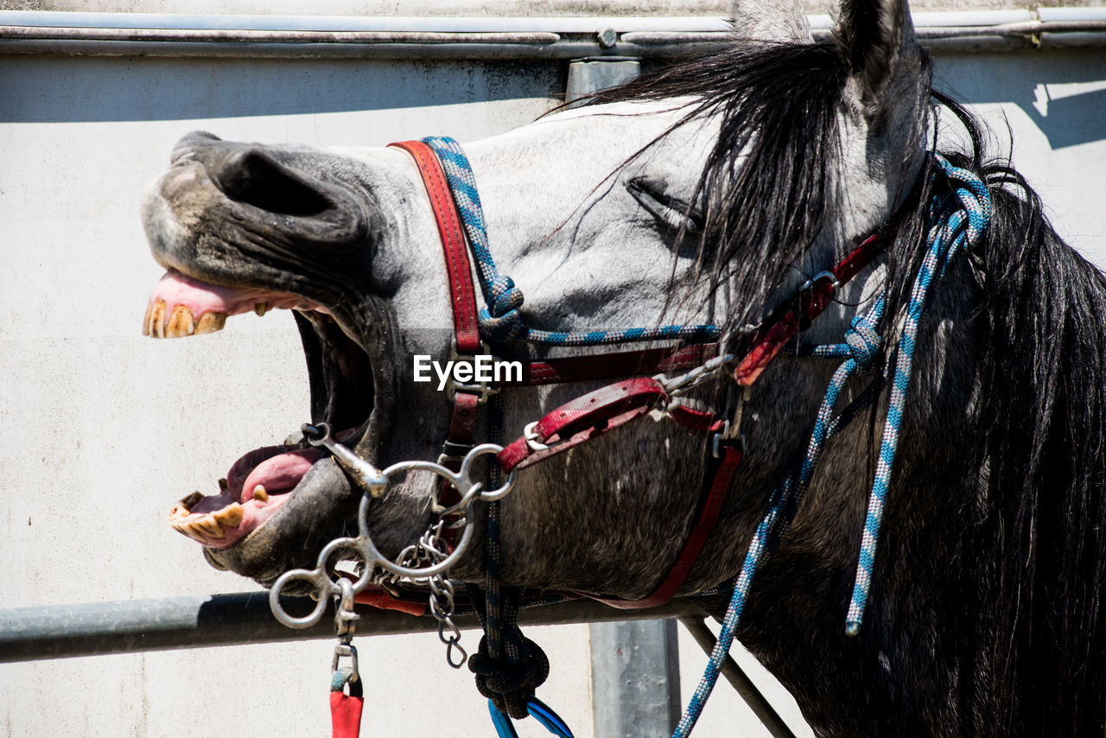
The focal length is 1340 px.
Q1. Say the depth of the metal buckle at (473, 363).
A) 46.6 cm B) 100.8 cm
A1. B

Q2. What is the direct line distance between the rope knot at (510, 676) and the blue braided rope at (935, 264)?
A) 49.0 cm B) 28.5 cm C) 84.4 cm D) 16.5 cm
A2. A

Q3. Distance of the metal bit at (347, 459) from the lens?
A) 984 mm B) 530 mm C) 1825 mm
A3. A

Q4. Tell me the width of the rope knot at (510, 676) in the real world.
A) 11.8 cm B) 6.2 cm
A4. B

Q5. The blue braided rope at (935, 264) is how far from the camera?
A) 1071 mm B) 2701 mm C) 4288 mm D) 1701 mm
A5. A

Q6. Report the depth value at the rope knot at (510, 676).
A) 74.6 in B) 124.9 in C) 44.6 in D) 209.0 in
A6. C

